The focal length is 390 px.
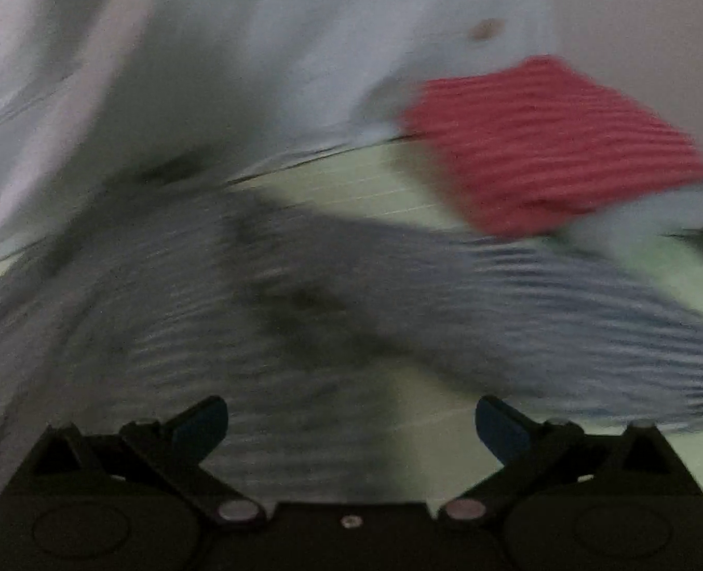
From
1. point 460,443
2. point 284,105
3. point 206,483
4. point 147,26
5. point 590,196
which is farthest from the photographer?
point 284,105

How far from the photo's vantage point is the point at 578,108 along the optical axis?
0.29m

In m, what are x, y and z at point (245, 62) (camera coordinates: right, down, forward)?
(-0.123, -0.261, 0.388)

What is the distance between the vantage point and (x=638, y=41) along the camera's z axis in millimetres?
311

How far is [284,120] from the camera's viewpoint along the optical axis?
1.504 ft

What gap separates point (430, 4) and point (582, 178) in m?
0.32

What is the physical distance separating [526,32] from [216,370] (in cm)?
60.1

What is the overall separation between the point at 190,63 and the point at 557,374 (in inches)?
18.16

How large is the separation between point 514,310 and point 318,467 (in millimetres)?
163

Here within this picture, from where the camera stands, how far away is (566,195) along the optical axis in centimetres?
26.5

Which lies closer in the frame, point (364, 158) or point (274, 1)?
point (274, 1)

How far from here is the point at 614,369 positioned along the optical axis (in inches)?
7.85

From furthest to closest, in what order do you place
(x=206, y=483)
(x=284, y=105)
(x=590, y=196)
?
1. (x=284, y=105)
2. (x=590, y=196)
3. (x=206, y=483)

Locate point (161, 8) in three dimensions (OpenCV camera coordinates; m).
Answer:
(-0.209, -0.309, 0.310)

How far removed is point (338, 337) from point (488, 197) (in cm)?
16.6

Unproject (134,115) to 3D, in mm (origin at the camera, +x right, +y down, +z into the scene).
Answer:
(-259, -206, 381)

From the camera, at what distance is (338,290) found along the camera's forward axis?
0.882ft

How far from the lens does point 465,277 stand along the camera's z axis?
0.916 ft

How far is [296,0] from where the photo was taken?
35.1 centimetres

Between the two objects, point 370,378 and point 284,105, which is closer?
point 370,378

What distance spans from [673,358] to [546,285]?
0.360 ft

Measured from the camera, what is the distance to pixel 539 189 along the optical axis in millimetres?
276
